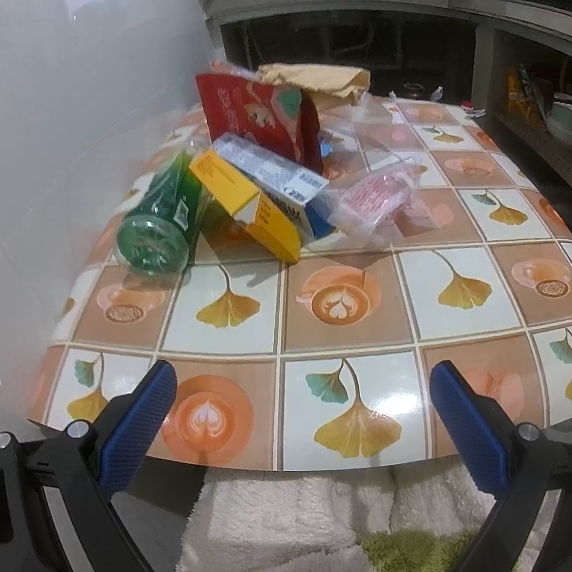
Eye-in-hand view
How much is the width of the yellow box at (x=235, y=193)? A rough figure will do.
3 cm
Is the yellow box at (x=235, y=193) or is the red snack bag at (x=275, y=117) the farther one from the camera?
the red snack bag
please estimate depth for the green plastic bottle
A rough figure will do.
23 cm
